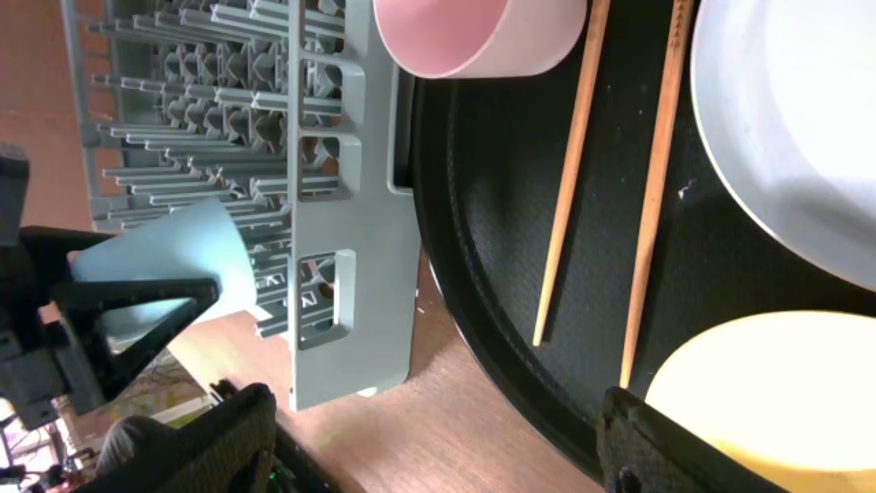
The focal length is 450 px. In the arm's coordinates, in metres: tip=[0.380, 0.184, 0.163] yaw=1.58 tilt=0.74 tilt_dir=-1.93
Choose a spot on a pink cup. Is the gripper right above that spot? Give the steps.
Pink cup: at (452, 39)
Spot straight below the gripper: (655, 271)
Offset right in the image ≈ -0.080 m
Offset up in the image ≈ 0.108 m
Image right, in the arm's axes = (cos(yaw), sin(yaw)) = (cos(1.58), sin(1.58)) = (-0.009, 1.000)
Image up, in the arm's axes = (-sin(yaw), cos(yaw)) = (-1.000, -0.009)
Move = offset right × image right + offset up × image up = -0.080 × (-0.009, 1.000) + 0.108 × (-1.000, -0.009) = (-0.107, -0.081) m
Goal = tip + move = (0.380, 0.184) + (-0.107, -0.081) = (0.273, 0.103) m
Distance to move = √((-0.107)² + (-0.081)²) = 0.134 m
Lined up (within 0.02 m)? 0.134 ≥ 0.02, so no
